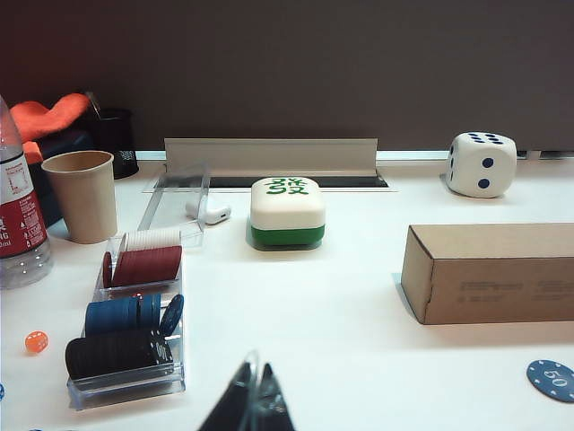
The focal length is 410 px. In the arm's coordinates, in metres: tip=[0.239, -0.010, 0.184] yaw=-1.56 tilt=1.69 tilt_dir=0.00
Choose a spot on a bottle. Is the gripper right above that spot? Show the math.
Bottle: pixel (17, 224)
Where the gripper would land: below the image
Offset right in the image ≈ -0.248 m
Offset up in the image ≈ 0.272 m
Image right, in the arm's axes = (cos(yaw), sin(yaw)) = (cos(-1.56), sin(-1.56)) = (0.011, -1.000)
Image up, in the arm's axes = (-sin(yaw), cos(yaw)) = (1.000, 0.011)
Move = offset right × image right + offset up × image up = -0.248 × (0.011, -1.000) + 0.272 × (1.000, 0.011) = (0.269, 0.251) m
Target = tip + move = (0.239, -0.010) + (0.269, 0.251) = (0.508, 0.241) m
Distance to move = √(0.269² + 0.251²) = 0.368 m
Lined up (within 0.02 m)? 0.368 ≥ 0.02, so no
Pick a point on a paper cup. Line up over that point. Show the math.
Paper cup: pixel (82, 195)
Where the gripper would land: below the image
Offset right in the image ≈ -0.225 m
Offset up in the image ≈ 0.348 m
Image right, in the arm's axes = (cos(yaw), sin(yaw)) = (cos(-1.56), sin(-1.56)) = (0.011, -1.000)
Image up, in the arm's axes = (-sin(yaw), cos(yaw)) = (1.000, 0.011)
Move = offset right × image right + offset up × image up = -0.225 × (0.011, -1.000) + 0.348 × (1.000, 0.011) = (0.346, 0.229) m
Target = tip + move = (0.239, -0.010) + (0.346, 0.229) = (0.585, 0.219) m
Distance to move = √(0.346² + 0.229²) = 0.415 m
Already lined up (within 0.02 m)? 0.415 ≥ 0.02, so no
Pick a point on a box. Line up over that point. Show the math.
Box: pixel (490, 272)
Where the gripper would land: below the image
Offset right in the image ≈ 0.169 m
Offset up in the image ≈ 0.226 m
Image right, in the arm's axes = (cos(yaw), sin(yaw)) = (cos(-1.56), sin(-1.56)) = (0.011, -1.000)
Image up, in the arm's axes = (-sin(yaw), cos(yaw)) = (1.000, 0.011)
Move = offset right × image right + offset up × image up = 0.169 × (0.011, -1.000) + 0.226 × (1.000, 0.011) = (0.228, -0.167) m
Target = tip + move = (0.239, -0.010) + (0.228, -0.167) = (0.467, -0.177) m
Distance to move = √(0.228² + (-0.167)²) = 0.283 m
Already lined up (within 0.02 m)? 0.283 ≥ 0.02, so no
